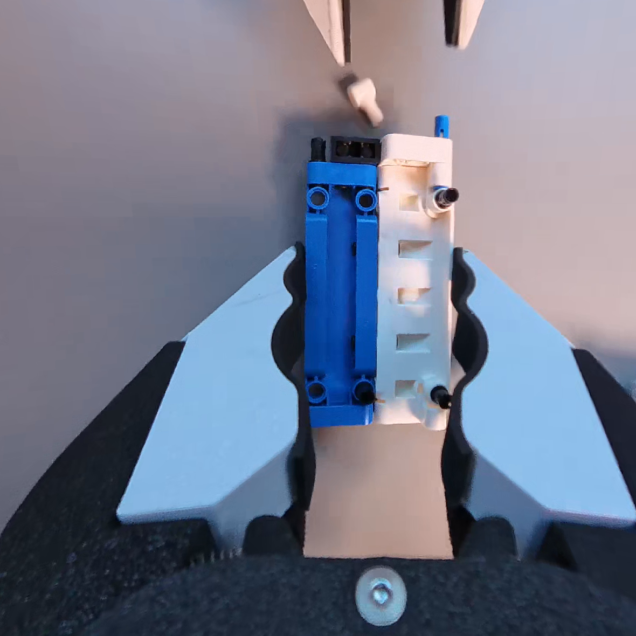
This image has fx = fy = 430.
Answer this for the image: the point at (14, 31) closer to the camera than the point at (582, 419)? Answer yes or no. no
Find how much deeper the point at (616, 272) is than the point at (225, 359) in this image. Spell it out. six centimetres
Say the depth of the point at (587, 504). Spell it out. six centimetres
